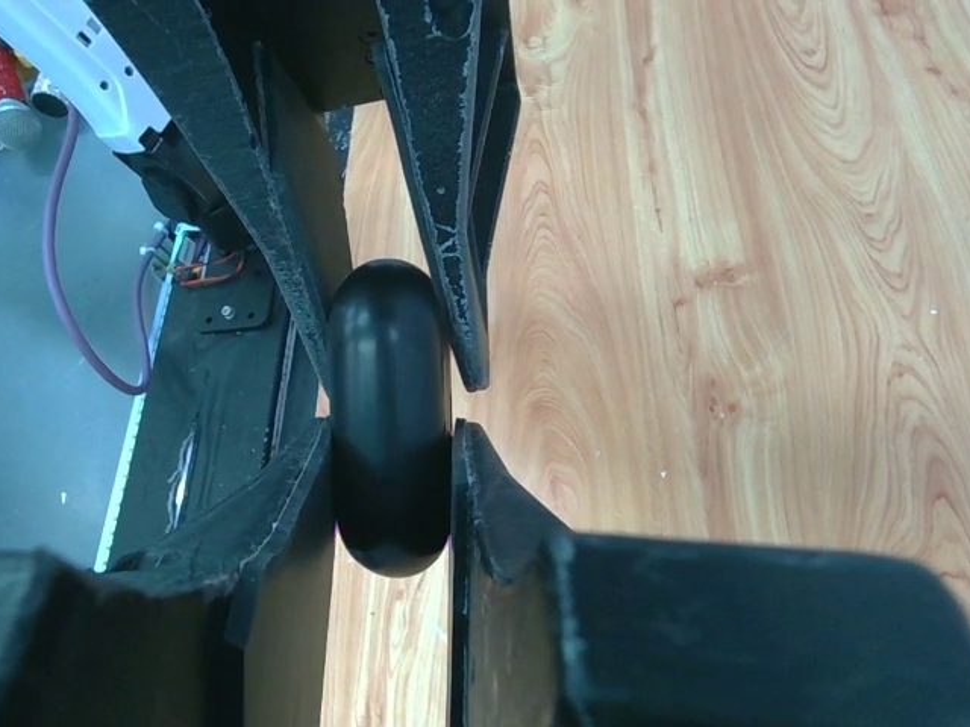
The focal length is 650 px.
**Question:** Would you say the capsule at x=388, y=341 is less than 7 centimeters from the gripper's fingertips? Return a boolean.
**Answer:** true

